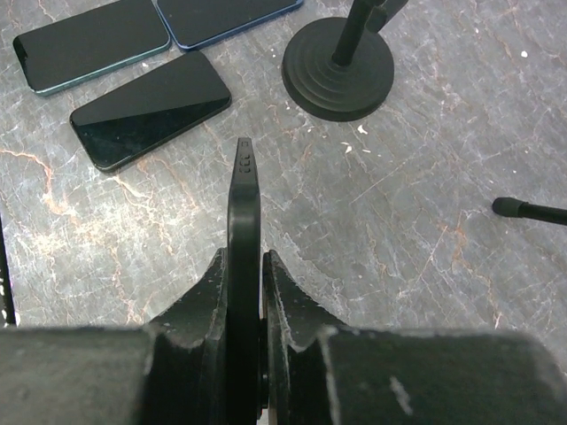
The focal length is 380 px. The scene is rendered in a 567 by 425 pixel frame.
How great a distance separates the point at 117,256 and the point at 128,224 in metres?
0.030

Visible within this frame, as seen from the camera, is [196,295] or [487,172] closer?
[196,295]

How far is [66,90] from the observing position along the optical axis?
363mm

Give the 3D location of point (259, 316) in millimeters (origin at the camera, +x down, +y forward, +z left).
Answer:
(23, 84, 6)

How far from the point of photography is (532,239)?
37.7 centimetres

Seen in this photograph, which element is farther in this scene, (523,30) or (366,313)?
(523,30)

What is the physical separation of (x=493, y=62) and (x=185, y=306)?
1.477 ft

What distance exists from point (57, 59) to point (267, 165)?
23.3cm

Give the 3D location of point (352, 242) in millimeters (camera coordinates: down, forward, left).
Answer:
(27, 358, -62)

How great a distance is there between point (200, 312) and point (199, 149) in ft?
0.974

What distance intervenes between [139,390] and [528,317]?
16.11 inches

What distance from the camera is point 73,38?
14.47 inches

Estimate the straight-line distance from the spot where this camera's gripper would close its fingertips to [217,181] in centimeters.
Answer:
21.9

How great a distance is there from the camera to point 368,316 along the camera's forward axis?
343mm

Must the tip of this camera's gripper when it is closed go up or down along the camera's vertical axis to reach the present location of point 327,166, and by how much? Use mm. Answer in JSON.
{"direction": "up", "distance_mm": 62}

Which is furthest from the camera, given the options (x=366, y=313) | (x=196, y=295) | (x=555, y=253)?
(x=555, y=253)

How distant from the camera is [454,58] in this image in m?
0.417

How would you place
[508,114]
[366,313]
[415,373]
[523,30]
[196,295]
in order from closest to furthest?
[415,373], [196,295], [366,313], [508,114], [523,30]

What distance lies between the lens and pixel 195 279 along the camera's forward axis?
334 mm

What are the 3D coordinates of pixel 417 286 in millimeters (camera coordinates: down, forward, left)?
(67, 355, -120)

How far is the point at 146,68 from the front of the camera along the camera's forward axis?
0.378 meters

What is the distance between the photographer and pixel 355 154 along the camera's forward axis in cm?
37.9

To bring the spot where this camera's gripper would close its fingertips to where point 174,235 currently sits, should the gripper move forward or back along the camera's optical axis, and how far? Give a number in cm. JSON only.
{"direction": "forward", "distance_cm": 19.2}

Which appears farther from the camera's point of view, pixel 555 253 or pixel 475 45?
pixel 475 45

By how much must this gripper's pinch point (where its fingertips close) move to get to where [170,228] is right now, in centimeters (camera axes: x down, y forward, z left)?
(-0.2, 19.3, 9.0)

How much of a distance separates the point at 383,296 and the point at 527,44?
12.56 inches

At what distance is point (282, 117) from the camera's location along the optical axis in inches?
14.95
